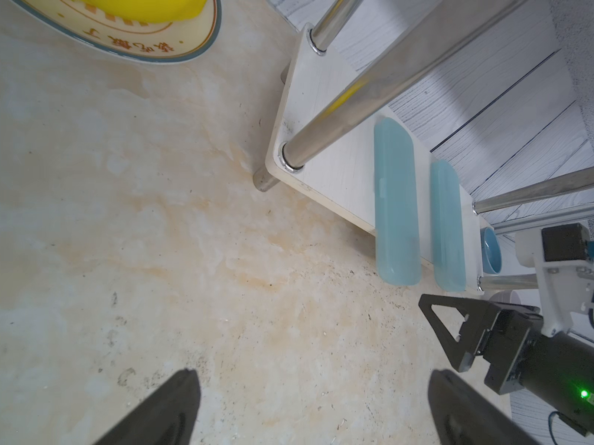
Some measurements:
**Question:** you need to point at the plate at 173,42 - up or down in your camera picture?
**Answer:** Up

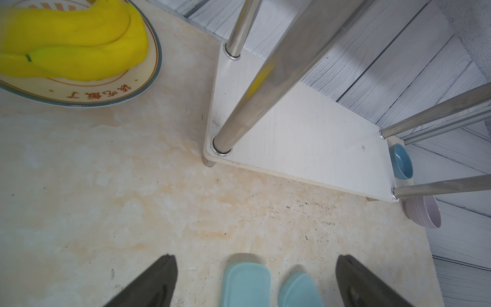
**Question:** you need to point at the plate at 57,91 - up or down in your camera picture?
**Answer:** Up

